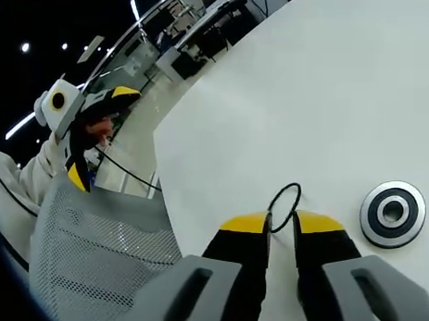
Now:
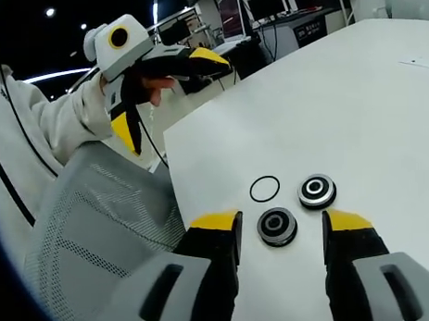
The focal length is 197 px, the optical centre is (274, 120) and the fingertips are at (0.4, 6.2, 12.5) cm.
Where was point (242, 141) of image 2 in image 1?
[246, 115]
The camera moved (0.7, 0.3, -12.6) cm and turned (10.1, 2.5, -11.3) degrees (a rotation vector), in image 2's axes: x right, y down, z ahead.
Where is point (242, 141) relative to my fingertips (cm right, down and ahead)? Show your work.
In image 1: (246, 115)
Lens distortion: small
Without the rotation = (246, 115) rotated by (-10.1, -2.5, 11.3) degrees = (235, 143)
Disparity in x = 235 − 242 = -7 px, too small to triangulate
Estimated depth ≈ 36.9 cm
Right of the camera ≈ -6.2 cm
Down from the camera ≈ 4.0 cm
From the fingertips = (right, down, depth) − fingertips = (-6.2, 4.0, 36.9) − (0.4, 6.2, 12.5) = (-6.6, -2.2, 24.4) cm
Would the fingertips close on that exact spot? no
